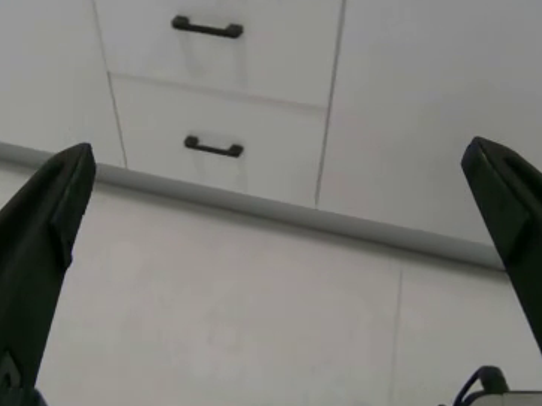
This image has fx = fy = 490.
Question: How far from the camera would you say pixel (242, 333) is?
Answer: Approximately 0.818 m.

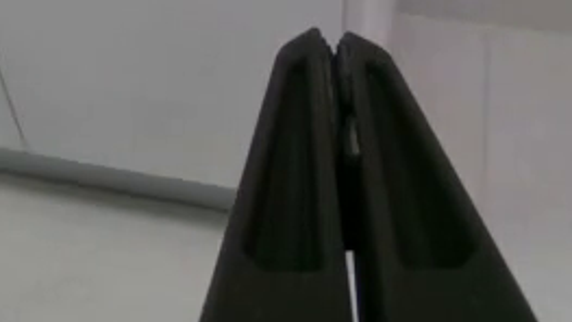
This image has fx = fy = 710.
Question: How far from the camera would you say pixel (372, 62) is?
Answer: Approximately 0.111 m.

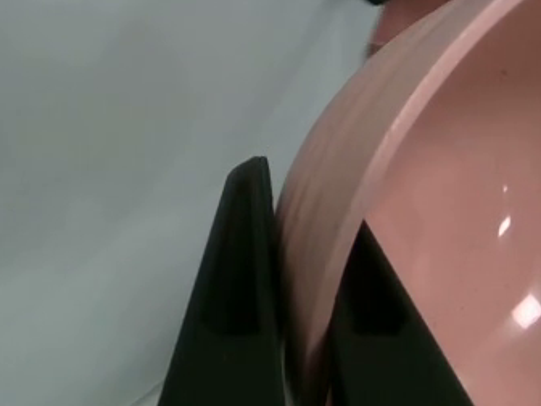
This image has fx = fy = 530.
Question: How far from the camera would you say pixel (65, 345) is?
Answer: Approximately 0.290 m.

